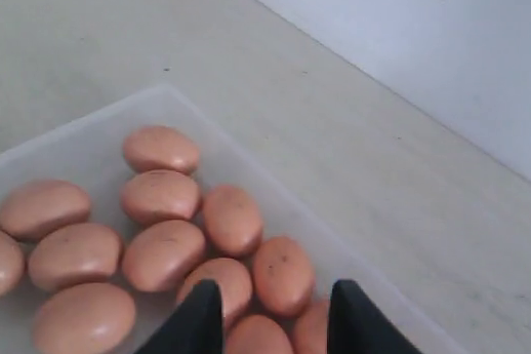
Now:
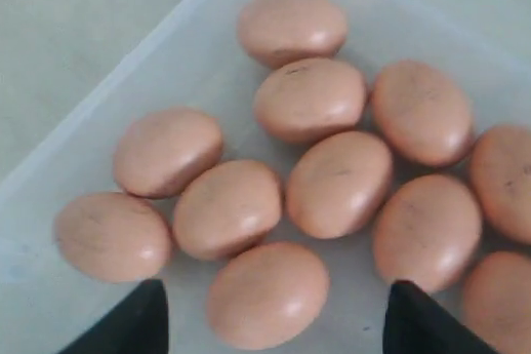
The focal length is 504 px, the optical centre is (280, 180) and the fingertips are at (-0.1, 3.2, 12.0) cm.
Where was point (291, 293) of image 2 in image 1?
[103, 319]
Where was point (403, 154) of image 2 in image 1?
[213, 242]
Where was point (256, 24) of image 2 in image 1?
[137, 142]
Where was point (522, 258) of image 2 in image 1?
[269, 320]
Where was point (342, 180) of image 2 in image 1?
[167, 246]
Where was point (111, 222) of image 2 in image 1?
out of view
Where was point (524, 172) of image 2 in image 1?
[281, 260]
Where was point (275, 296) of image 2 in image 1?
[90, 317]
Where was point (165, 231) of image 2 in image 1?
[22, 262]
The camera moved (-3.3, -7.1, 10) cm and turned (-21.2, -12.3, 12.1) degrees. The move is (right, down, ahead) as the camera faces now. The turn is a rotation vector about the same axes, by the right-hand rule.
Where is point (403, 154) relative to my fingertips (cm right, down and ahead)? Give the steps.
Same point in image 1: (213, 242)
Lens distortion: small
Corrected for the turn = (213, 242) rotated by (21.2, 12.3, -12.1) degrees = (316, 55)
Parallax in y = 55 - 154 = -99 px
Pixels from centre = 55 - 180 = -125 px
Depth = (focal length * move down - pixels from centre * move ahead) / parallax = (504 * (-7.1) - (-125) * 10) / (-99) = (-3578.4 - (-1250)) / (-99) = -2328.4 / (-99) = 23.5 cm
Right of the camera = (x - centre x) * depth / focal length = (403 - 280) * 23.5 / 504 = 5.7 cm
Down from the camera = (y - centre y) * depth / focal length = (154 - 180) * 23.5 / 504 = -1.2 cm
Offset = (right, down, depth) - fingertips = (5.7, -1.2, 23.5) - (-0.1, 3.2, 12.0) = (5.8, -4.4, 11.5) cm
Is that point where the fingertips would close? no
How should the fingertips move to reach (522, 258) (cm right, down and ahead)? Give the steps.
Same point in image 1: (269, 320)
Lens distortion: small
Corrected for the turn = (269, 320) rotated by (21.2, 12.3, -12.1) degrees = (387, 119)
Parallax in y = 119 - 258 = -139 px
Pixels from centre = 119 - 180 = -61 px
Depth = (focal length * move down - pixels from centre * move ahead) / parallax = (504 * (-7.1) - (-61) * 10) / (-139) = (-3578.4 - (-610)) / (-139) = -2968.4 / (-139) = 21.4 cm
Right of the camera: about 10.1 cm
Down from the camera: about 3.3 cm
Offset = (right, down, depth) - fingertips = (10.1, 3.3, 21.4) - (-0.1, 3.2, 12.0) = (10.2, 0.1, 9.4) cm
Is that point where the fingertips would close? no
